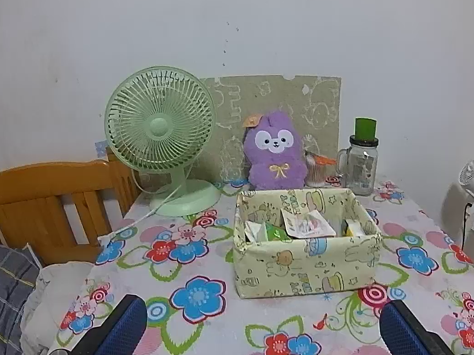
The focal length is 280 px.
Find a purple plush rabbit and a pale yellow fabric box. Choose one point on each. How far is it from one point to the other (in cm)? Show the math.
Purple plush rabbit: pixel (275, 156), depth ≈ 64.1 cm
Pale yellow fabric box: pixel (304, 245), depth ≈ 34.3 cm
Offset across the image ≈ 17.7 cm
Depth offset = 64.1 − 34.3 = 29.8 cm
Total distance = √(offset across the image² + depth offset²) = √(17.7² + 29.8²) = 34.7 cm
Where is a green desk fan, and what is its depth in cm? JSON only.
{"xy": [163, 136], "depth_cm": 48.3}
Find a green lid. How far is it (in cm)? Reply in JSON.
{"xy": [366, 128], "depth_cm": 60.8}
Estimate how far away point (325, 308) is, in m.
0.372
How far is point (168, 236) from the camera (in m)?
0.544
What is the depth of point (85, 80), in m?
0.593
